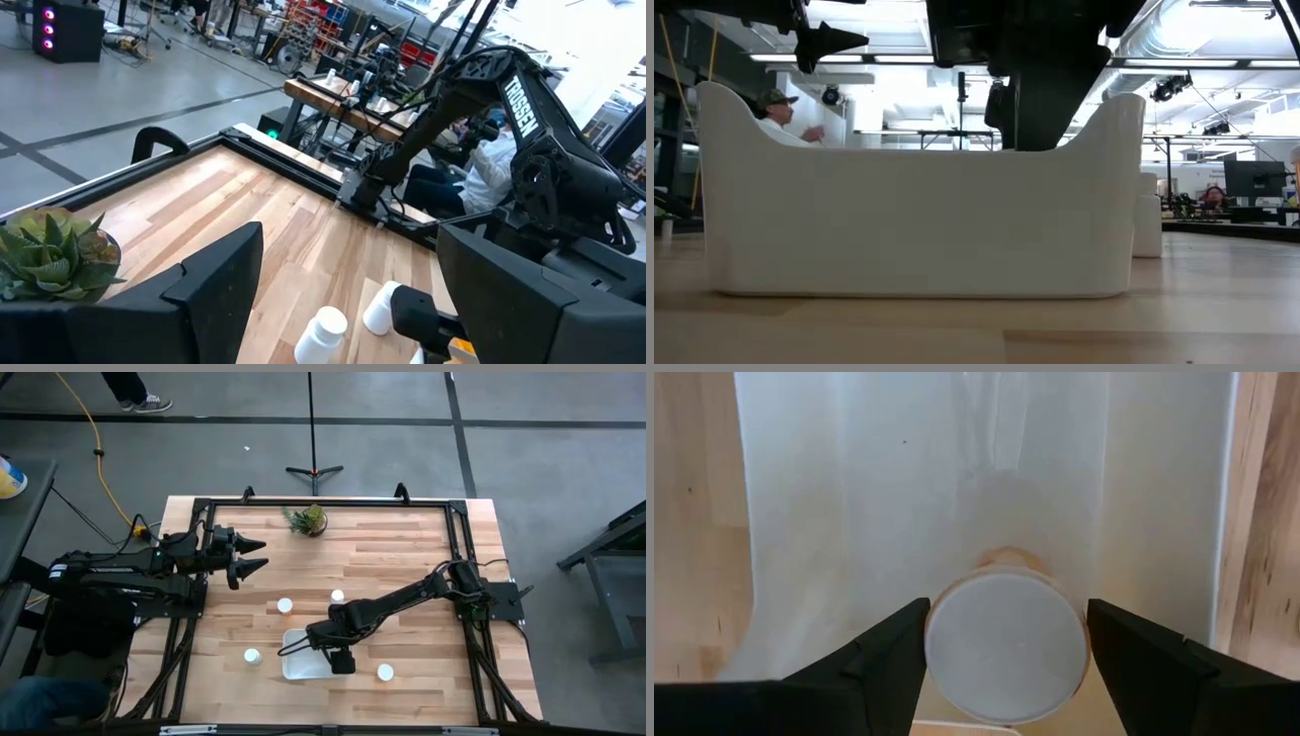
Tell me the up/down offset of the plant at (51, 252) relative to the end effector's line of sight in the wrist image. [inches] down by 3.4
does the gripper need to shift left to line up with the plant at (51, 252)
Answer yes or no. Yes
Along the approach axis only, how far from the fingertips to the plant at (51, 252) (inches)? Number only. 5.2
